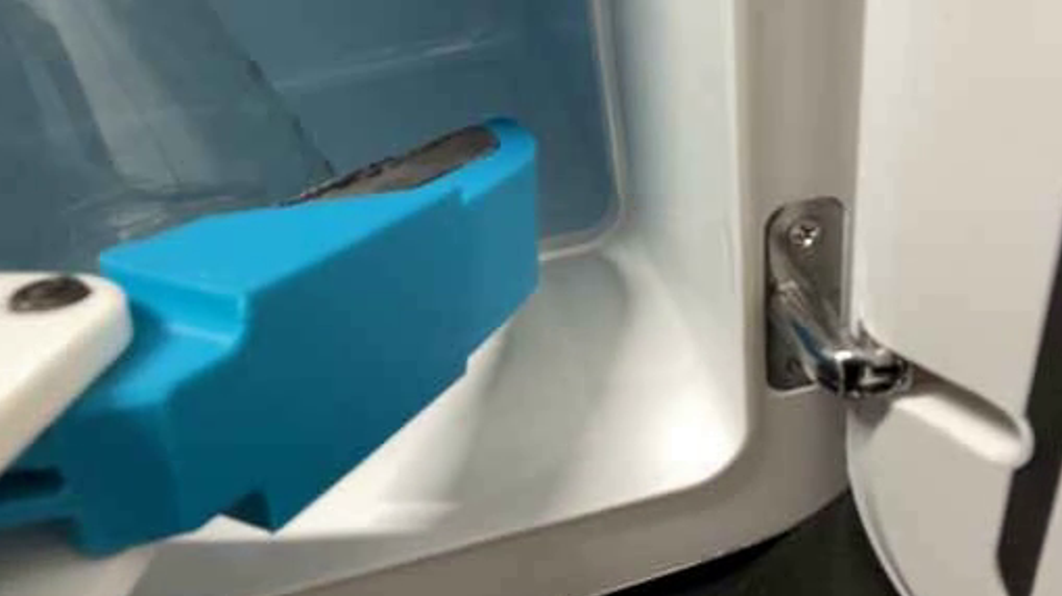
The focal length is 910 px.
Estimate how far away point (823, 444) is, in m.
0.158
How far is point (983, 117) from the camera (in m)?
0.098
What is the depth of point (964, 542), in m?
0.128
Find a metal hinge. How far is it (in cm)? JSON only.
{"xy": [821, 309], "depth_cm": 13.3}
